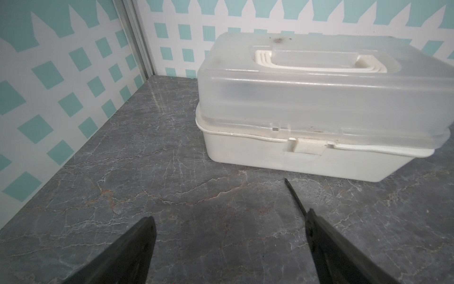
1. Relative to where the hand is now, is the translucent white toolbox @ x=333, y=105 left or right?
Right, judging by the image.
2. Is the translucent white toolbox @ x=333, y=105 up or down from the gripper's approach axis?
It's up.
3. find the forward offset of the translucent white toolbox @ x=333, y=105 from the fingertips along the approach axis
Close to 3 in.
